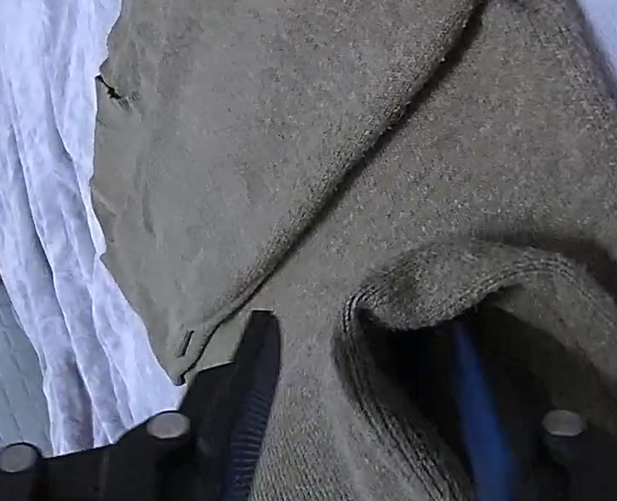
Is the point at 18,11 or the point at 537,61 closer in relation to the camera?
the point at 537,61

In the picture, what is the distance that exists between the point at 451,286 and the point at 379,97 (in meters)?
0.06

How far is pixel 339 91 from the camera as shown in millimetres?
146

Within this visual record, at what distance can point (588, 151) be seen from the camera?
96 mm

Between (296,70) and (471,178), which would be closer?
(471,178)

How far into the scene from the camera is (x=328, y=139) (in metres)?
0.15

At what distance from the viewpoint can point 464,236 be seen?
12.7 cm

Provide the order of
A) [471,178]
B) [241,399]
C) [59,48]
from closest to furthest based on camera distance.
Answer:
[241,399] → [471,178] → [59,48]

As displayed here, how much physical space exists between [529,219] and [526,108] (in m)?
0.03

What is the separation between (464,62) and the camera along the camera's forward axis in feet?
0.37

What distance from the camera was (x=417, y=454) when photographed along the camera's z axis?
0.11m

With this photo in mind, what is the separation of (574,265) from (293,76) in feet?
0.35

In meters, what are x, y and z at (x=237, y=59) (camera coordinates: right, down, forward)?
(-0.027, -0.070, 0.186)

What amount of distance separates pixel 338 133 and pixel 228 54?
0.231 ft

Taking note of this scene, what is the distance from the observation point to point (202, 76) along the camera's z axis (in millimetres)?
211

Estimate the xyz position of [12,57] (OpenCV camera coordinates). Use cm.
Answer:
(-59.1, -35.5, 86.2)

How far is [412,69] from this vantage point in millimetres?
121

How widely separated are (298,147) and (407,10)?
6.3cm

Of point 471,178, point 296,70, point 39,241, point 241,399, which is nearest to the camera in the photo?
point 241,399

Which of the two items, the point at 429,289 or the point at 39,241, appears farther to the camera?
the point at 39,241

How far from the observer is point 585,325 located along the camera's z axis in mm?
97

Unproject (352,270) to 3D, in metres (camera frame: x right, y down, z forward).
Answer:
(0.014, 0.006, 0.167)

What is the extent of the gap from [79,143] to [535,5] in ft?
1.51
